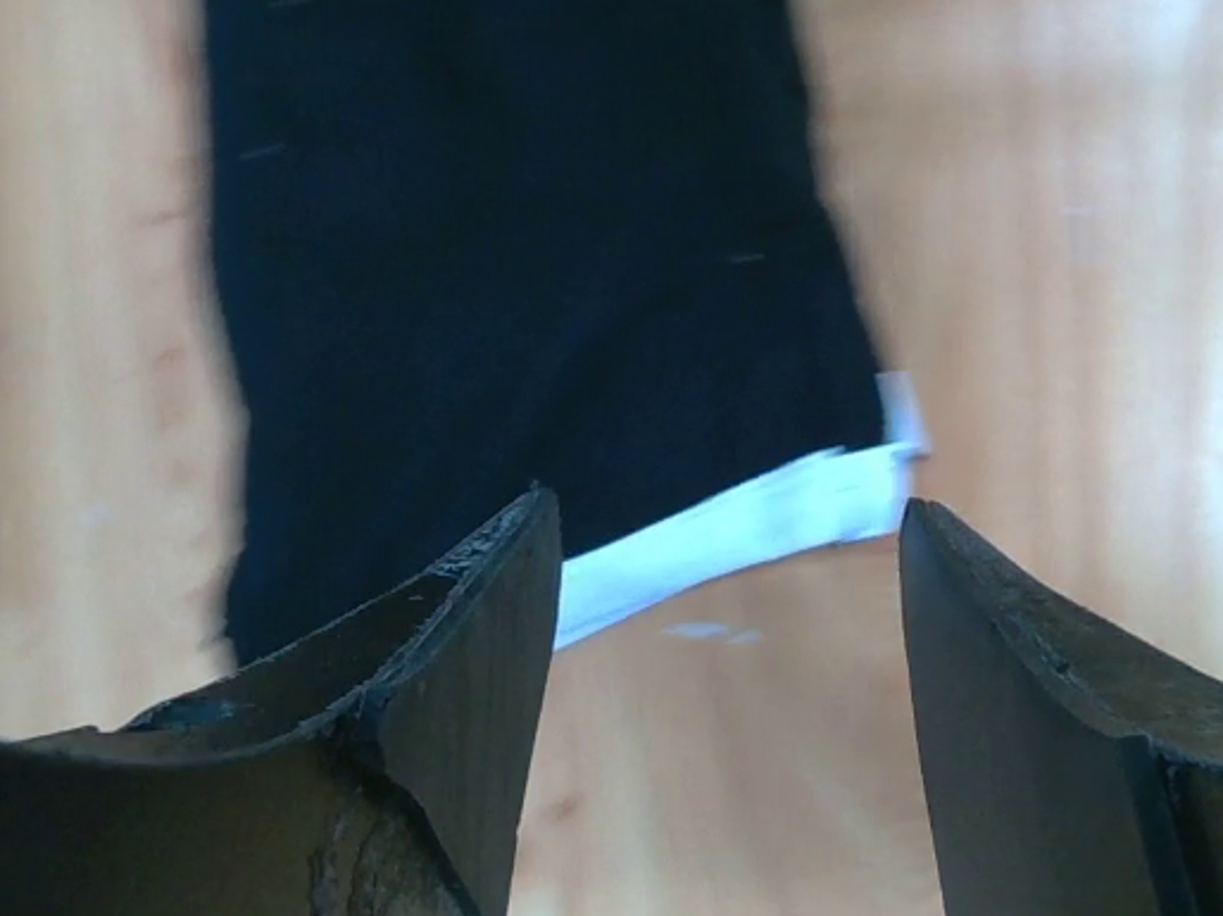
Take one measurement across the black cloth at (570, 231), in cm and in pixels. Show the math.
Actual size: about 15.5 cm
Edge pixels: (213, 247), (831, 221)
Size in the image = sqrt((831 - 213)^2 + (247 - 221)^2) = 619 px
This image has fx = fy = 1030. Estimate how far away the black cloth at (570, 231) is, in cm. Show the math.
Depth = focal length * actual size / size in the image = 1030 * 15.5 / 619 = 25.8 cm
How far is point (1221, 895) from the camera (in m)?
0.055
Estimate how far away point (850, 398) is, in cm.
22.1
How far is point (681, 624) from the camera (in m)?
0.261
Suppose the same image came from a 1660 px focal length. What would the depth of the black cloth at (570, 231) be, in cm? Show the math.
Depth = focal length * actual size / size in the image = 1660 * 15.5 / 619 = 41.6 cm
